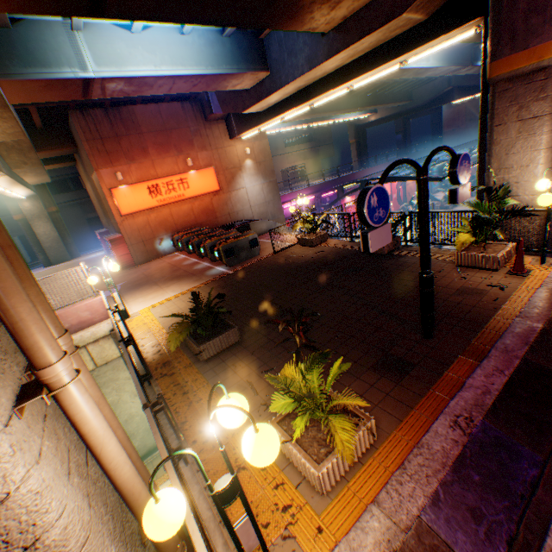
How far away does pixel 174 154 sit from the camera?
58.4 feet

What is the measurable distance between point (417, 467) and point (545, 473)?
54.6 inches

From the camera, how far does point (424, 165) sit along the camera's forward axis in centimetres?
437

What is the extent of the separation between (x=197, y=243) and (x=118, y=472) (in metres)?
13.5

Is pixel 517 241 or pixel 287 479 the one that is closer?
pixel 287 479

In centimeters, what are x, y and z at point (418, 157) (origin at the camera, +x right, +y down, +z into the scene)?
(2148, -1785, 4153)

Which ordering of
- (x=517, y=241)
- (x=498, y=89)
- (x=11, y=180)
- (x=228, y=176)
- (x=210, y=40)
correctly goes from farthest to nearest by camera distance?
(x=228, y=176) → (x=11, y=180) → (x=210, y=40) → (x=517, y=241) → (x=498, y=89)

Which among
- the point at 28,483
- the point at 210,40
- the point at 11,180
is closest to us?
the point at 28,483

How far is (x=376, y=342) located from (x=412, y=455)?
7.87ft

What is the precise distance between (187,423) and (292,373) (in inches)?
90.5

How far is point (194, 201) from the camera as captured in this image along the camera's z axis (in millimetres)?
19031

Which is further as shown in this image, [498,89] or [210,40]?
[210,40]

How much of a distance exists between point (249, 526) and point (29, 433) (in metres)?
1.93

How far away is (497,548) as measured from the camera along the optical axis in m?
2.67

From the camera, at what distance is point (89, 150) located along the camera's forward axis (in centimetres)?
1523

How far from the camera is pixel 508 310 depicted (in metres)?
5.63

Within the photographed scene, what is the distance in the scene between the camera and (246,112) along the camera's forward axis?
15.2 metres

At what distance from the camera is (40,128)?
53.4 ft

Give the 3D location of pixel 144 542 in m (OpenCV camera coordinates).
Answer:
(-1.55, 3.15, 3.25)

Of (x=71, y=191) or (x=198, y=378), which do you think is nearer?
(x=198, y=378)

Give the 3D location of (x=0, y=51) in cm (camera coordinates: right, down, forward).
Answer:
(-766, -625, 767)

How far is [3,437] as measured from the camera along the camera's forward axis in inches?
67.9

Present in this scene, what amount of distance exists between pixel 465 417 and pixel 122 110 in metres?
20.1
